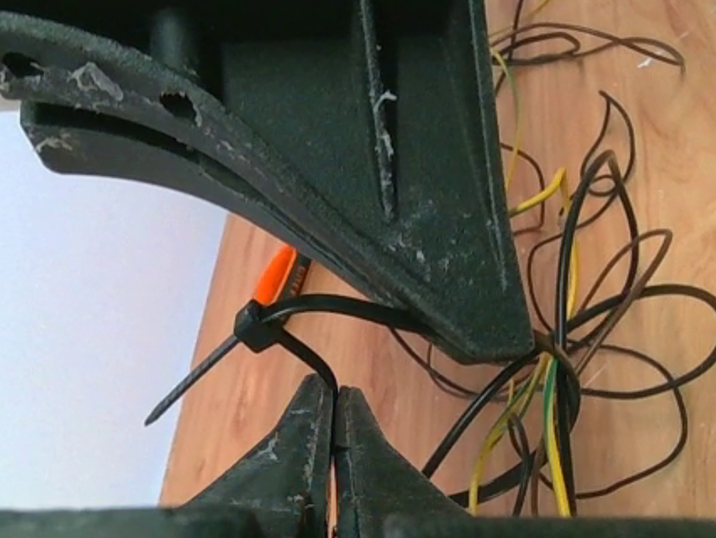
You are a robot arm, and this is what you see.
### Which is at a greater distance from the camera, pixel (12, 303) or pixel (498, 167)?
Pixel (12, 303)

### dist pixel (12, 303) to pixel (595, 189)? Round it.
0.55 m

### Which is further into the scene, pixel (138, 205) or pixel (560, 79)?
Pixel (138, 205)

